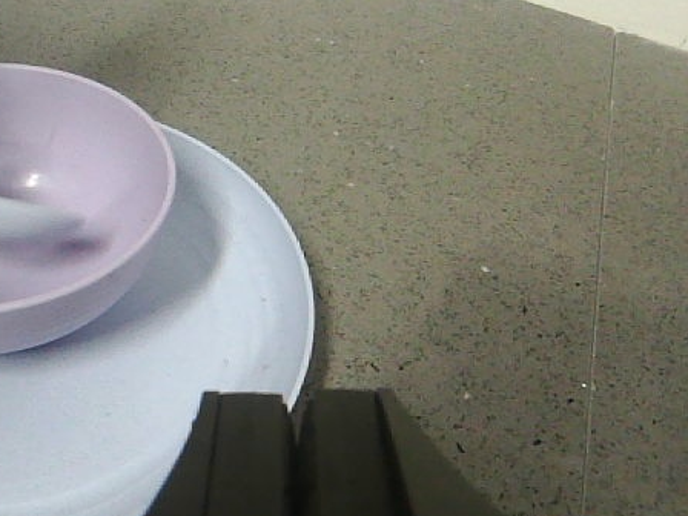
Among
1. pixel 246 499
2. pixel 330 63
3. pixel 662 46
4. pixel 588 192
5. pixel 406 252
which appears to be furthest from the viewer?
pixel 662 46

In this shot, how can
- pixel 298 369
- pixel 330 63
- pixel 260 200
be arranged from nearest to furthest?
1. pixel 298 369
2. pixel 260 200
3. pixel 330 63

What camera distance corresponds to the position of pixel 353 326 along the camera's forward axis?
334 mm

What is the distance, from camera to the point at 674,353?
0.368m

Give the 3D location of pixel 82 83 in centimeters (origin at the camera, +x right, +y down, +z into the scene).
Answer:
(-10.9, -7.3, 31.1)

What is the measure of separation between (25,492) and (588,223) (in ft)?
1.005

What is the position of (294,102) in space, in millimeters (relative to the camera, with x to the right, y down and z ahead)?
(-29, -91, 439)

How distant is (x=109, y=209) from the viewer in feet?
1.049

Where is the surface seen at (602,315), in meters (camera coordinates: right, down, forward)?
(0.123, 0.027, 0.374)

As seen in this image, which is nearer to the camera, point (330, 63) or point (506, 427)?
point (506, 427)

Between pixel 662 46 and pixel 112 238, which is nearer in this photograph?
pixel 112 238

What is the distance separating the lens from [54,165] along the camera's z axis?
32.4cm

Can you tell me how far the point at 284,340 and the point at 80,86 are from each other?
13.6 centimetres

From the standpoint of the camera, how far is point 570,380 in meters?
0.342

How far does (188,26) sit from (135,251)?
0.266m

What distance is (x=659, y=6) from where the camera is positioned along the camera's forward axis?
56.8 centimetres

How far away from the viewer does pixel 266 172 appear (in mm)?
392

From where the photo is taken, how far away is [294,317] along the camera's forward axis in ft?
0.993

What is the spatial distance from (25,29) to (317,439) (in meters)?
0.414

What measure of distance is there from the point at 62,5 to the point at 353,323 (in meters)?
0.287

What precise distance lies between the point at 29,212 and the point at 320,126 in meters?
0.177

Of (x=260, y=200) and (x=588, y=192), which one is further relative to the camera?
(x=588, y=192)

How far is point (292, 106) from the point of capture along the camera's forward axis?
17.20 inches
